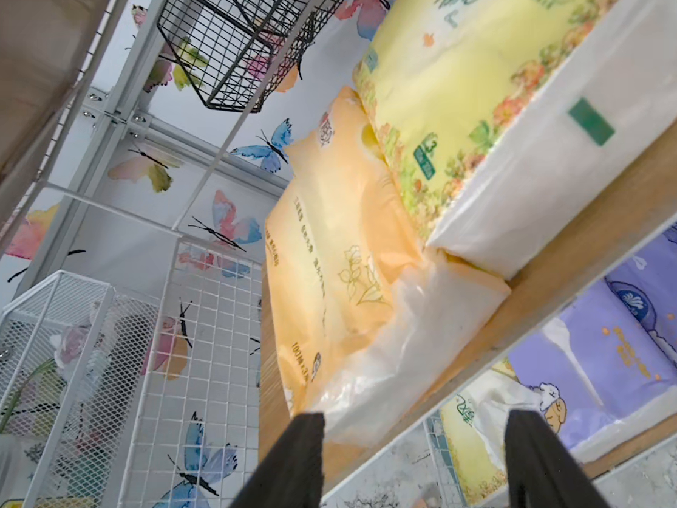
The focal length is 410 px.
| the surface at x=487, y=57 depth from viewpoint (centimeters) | 11.1 |
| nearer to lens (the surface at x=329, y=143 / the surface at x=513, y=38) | surface at x=513, y=38 |
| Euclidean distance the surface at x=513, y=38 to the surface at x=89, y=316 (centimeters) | 51.3 |
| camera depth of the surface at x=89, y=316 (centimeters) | 49.7 |
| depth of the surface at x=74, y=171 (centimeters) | 65.1 |
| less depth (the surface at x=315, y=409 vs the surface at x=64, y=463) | surface at x=315, y=409 |
